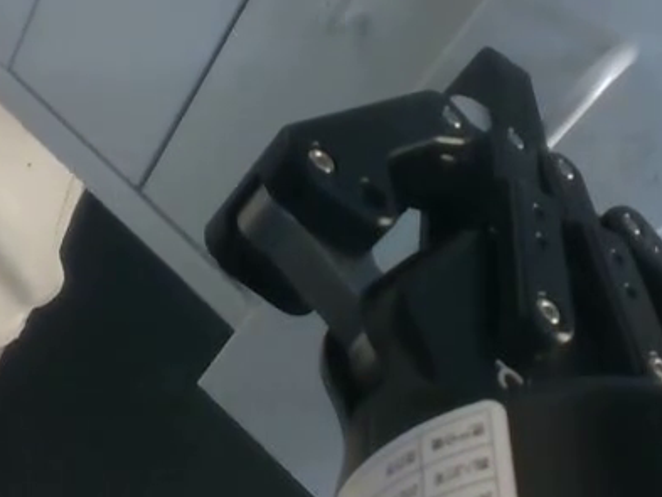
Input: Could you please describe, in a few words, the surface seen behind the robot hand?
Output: Smooth grey panels with seams
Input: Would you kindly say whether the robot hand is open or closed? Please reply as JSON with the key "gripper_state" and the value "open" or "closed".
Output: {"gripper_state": "closed"}
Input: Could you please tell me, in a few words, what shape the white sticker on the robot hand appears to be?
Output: Rectangular with rounded corners
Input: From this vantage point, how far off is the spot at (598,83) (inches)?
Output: 10.8
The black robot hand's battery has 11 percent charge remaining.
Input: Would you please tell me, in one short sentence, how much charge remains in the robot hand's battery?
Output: The robot hand's battery has 11 percent charge remaining.
